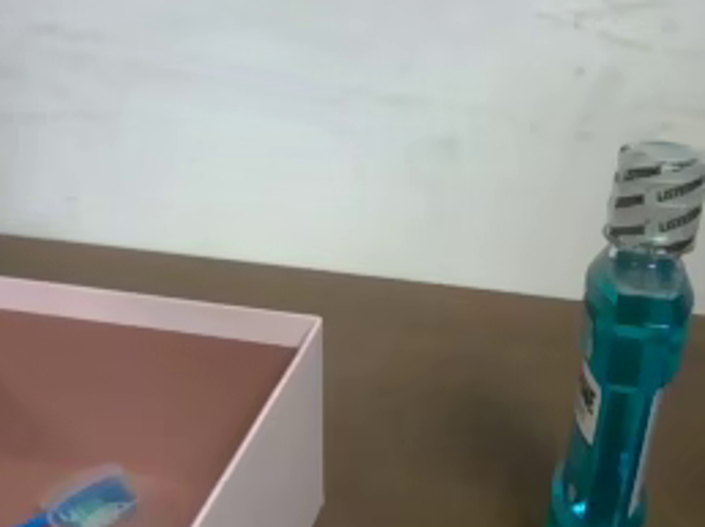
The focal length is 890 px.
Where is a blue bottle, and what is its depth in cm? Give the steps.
Position in the image: (635, 285)
Endpoints: (583, 362), (670, 376)
Size in the image = sqrt((670 - 583)^2 + (376 - 362)^2) = 88 px
Physical size: about 3.1 cm
Depth = focal length * physical size / size in the image = 890 * 3.1 / 88 = 31.4 cm
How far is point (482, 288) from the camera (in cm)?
63.3
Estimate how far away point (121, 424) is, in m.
0.392
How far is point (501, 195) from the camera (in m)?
0.599
